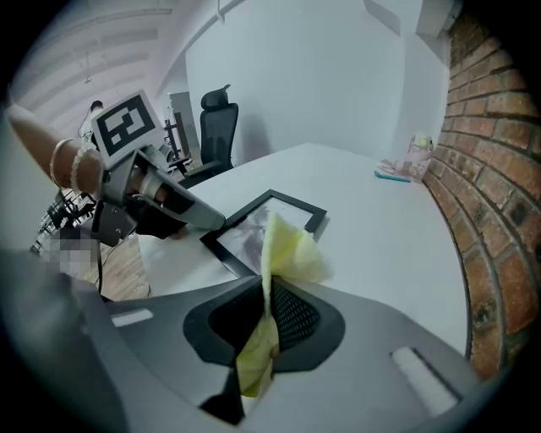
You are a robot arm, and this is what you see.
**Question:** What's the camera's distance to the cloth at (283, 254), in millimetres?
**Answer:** 110 millimeters

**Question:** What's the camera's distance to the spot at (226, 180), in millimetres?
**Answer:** 307 millimeters

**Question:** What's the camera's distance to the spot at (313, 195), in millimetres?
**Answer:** 244 millimeters

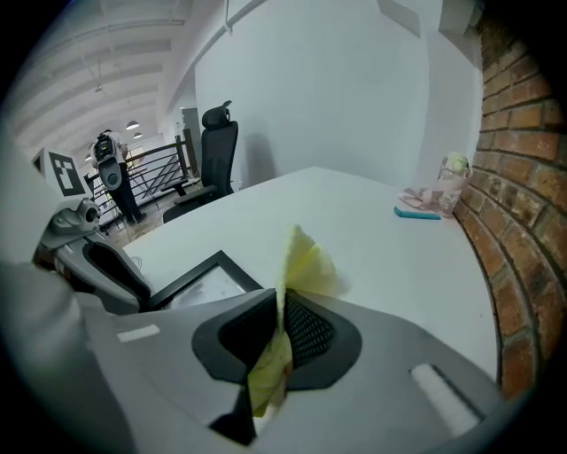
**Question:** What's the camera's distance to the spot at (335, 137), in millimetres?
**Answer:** 555 millimeters

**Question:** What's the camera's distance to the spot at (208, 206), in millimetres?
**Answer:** 292 millimeters

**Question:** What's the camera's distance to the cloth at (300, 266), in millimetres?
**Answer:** 112 millimeters

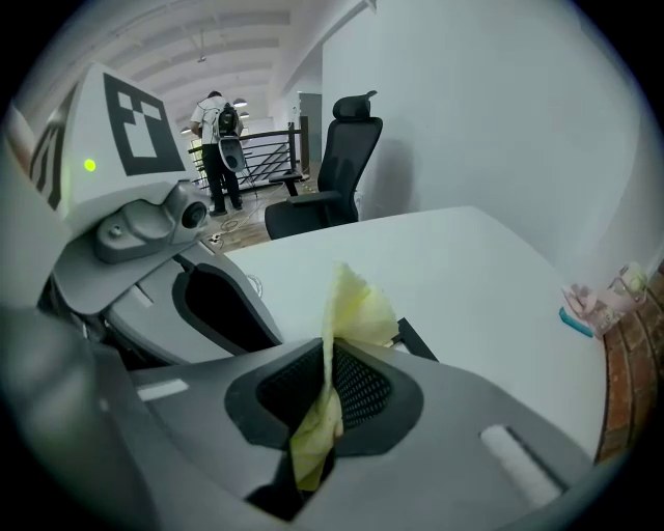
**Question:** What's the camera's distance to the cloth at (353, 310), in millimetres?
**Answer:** 110 millimeters

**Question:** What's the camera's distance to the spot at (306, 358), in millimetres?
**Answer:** 85 millimeters

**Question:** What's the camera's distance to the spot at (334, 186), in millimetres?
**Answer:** 906 millimeters

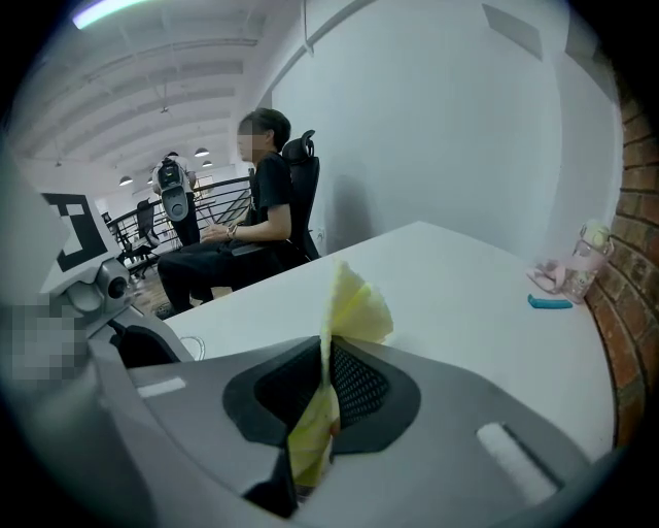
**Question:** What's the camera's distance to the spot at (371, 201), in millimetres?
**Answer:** 851 millimeters

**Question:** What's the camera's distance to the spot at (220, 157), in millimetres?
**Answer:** 3353 millimeters

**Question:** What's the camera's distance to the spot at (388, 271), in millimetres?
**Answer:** 264 millimeters

